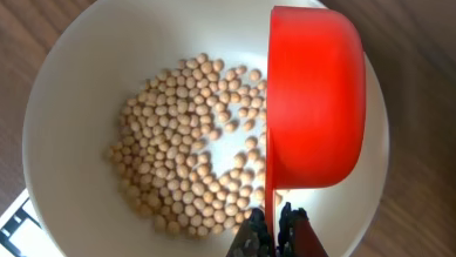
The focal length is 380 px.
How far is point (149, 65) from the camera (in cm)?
23.3
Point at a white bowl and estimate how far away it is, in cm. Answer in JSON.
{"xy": [190, 11], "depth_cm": 21.3}
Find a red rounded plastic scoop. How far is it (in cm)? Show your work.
Location: (315, 58)
Edges: (266, 119), (363, 121)
Size in the image = √((363 - 266)² + (121 - 119)²) = 97 px
Real size ≈ 2.6 cm
Depth = focal length · real size / size in the image = 380 · 2.6 / 97 = 10.2 cm
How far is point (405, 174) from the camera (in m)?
0.29
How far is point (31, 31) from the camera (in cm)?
27.9
